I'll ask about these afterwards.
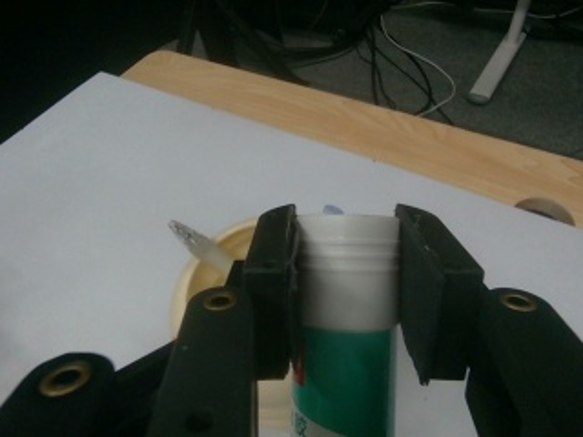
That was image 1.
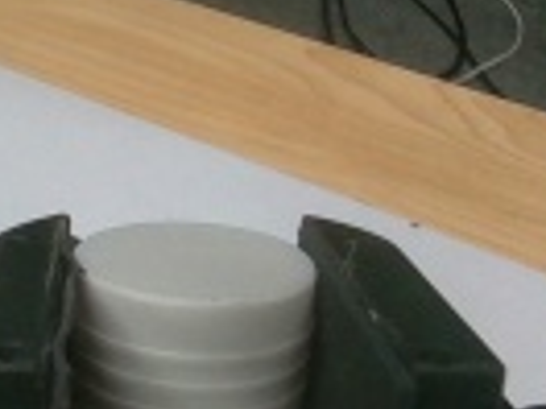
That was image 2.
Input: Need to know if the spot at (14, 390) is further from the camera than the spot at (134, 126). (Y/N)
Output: N
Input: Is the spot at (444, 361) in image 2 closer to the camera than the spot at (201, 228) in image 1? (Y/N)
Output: Y
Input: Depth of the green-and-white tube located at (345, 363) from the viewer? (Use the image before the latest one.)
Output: 3.4 inches
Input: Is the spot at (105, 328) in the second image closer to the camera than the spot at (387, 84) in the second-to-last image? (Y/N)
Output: Y
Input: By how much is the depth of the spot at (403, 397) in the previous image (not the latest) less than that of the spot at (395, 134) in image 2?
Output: 4.8 inches
